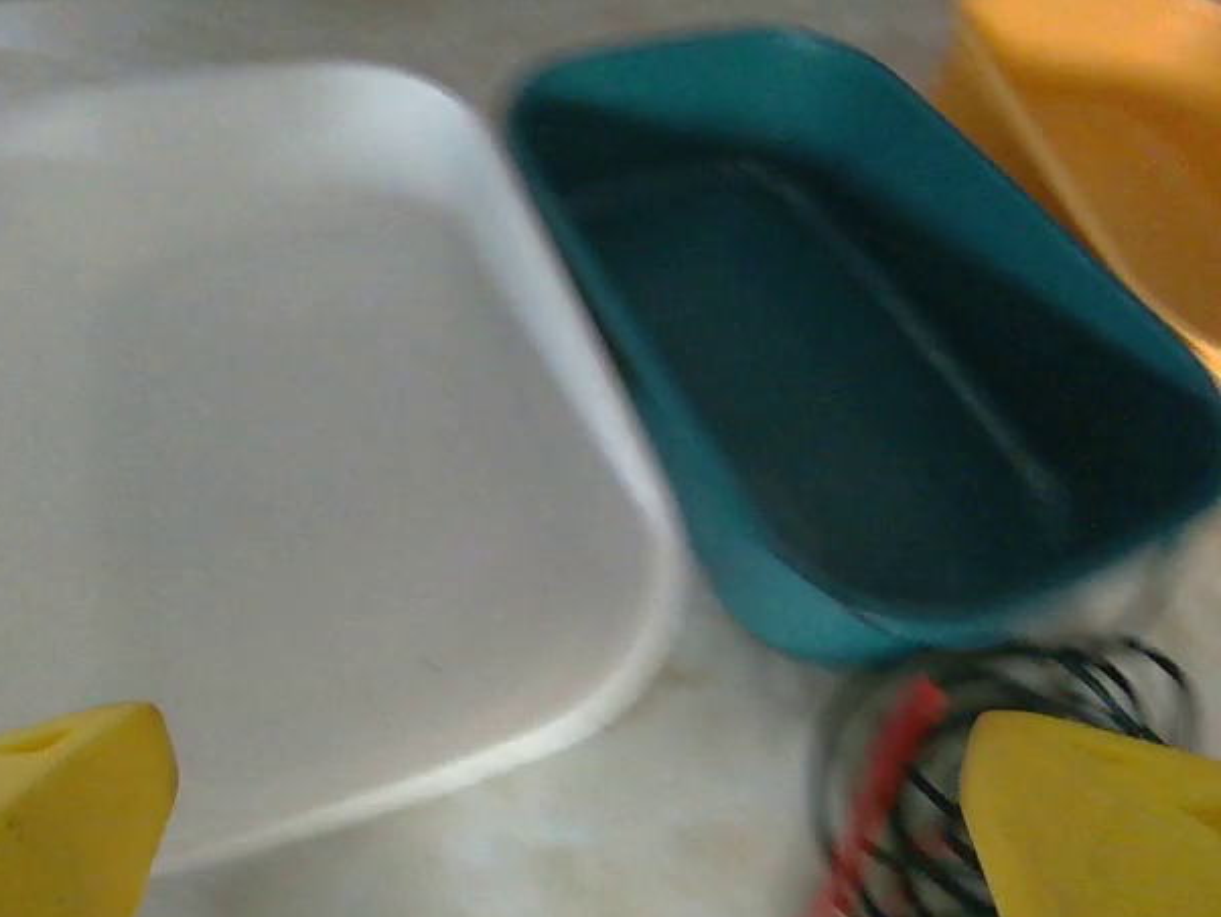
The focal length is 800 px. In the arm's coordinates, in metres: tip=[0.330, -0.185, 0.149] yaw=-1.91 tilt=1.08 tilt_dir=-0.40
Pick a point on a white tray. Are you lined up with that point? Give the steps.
White tray: at (299, 471)
Where the gripper would land, going straight down: (496, 898)
Gap right in the picture ≈ -0.072 m
Gap up in the picture ≈ 0.121 m
Picture right, in the arm's axes = (cos(yaw), sin(yaw)) = (cos(-1.91), sin(-1.91)) = (-0.333, -0.943)
Picture up, in the arm's axes = (-sin(yaw), cos(yaw)) = (0.943, -0.333)
Move = gap right · picture right + gap up · picture up = -0.072 · (-0.333, -0.943) + 0.121 · (0.943, -0.333) = (0.138, 0.028) m
New position = tip + move = (0.330, -0.185) + (0.138, 0.028) = (0.468, -0.157) m
Distance to move = √(0.138² + 0.028²) = 0.141 m
Lined up (within 0.02 m)? 0.141 ≥ 0.02, so no
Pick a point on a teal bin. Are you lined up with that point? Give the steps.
Teal bin: at (917, 416)
Where the gripper would land, going straight down: (496, 898)
Gap right in the picture ≈ 0.148 m
Gap up in the picture ≈ 0.161 m
Picture right, in the arm's axes = (cos(yaw), sin(yaw)) = (cos(-1.91), sin(-1.91)) = (-0.333, -0.943)
Picture up, in the arm's axes = (-sin(yaw), cos(yaw)) = (0.943, -0.333)
Move = gap right · picture right + gap up · picture up = 0.148 · (-0.333, -0.943) + 0.161 · (0.943, -0.333) = (0.103, -0.193) m
New position = tip + move = (0.330, -0.185) + (0.103, -0.193) = (0.433, -0.378) m
Distance to move = √(0.103² + (-0.193)²) = 0.219 m
Lined up (within 0.02 m)? 0.219 ≥ 0.02, so no
